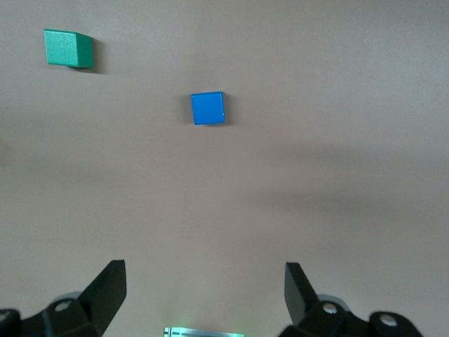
The actual distance between the blue cube near x=208, y=108 and the green cube near x=68, y=47 is close to 23.1cm.
Width-wise, the blue cube near x=208, y=108 comes in at 5.2cm.
The blue cube near x=208, y=108 is at a depth of 44.0cm.
The green cube near x=68, y=47 appears at a camera distance of 40.9cm.
